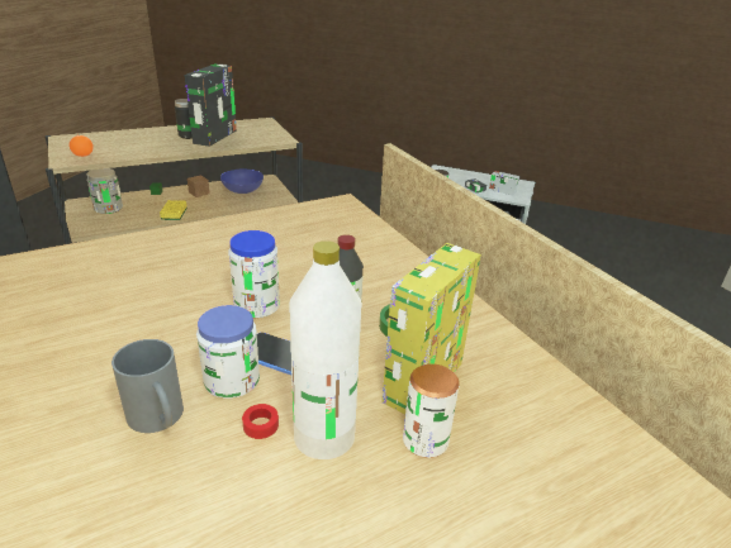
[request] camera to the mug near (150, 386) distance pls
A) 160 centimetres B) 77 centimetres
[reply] B
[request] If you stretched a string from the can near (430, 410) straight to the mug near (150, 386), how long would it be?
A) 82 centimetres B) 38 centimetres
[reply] B
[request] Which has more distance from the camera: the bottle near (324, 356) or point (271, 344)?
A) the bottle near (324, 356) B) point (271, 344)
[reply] B
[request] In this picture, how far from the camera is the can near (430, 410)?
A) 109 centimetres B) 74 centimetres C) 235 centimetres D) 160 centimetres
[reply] B
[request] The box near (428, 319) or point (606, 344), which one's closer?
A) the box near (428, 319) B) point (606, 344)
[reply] A
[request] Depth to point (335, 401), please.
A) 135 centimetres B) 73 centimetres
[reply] B
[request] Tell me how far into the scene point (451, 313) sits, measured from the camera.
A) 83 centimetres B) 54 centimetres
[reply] A
